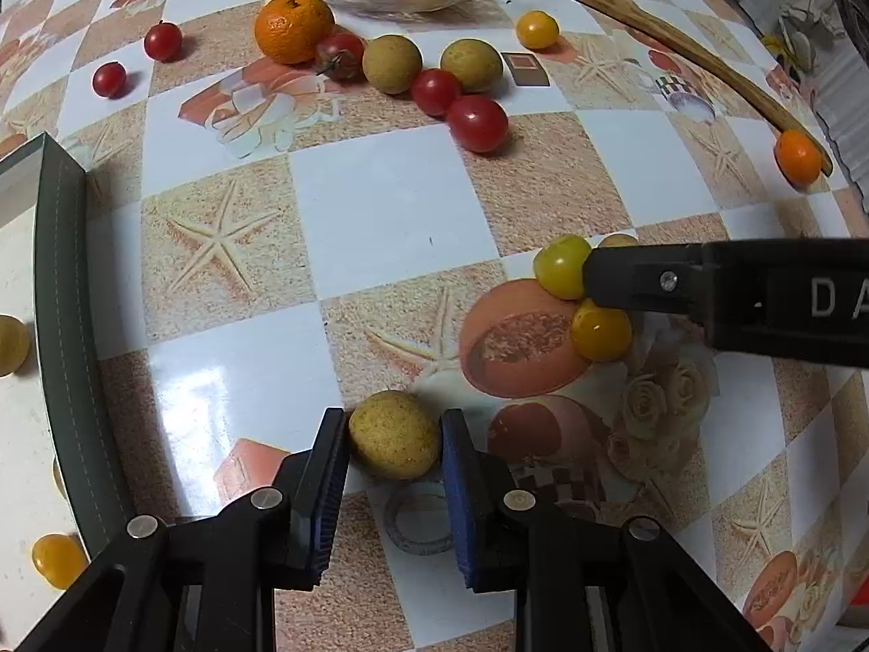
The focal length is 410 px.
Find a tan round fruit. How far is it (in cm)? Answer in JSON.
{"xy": [394, 447], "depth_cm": 10.5}
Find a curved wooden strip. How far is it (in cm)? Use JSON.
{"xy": [659, 37], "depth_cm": 18.8}
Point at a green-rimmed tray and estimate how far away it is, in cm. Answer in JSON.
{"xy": [62, 292], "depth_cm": 11.6}
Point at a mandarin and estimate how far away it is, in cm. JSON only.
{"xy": [294, 27], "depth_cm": 14.3}
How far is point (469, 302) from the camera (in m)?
0.14
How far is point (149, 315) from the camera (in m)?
0.13
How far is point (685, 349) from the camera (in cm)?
14.0
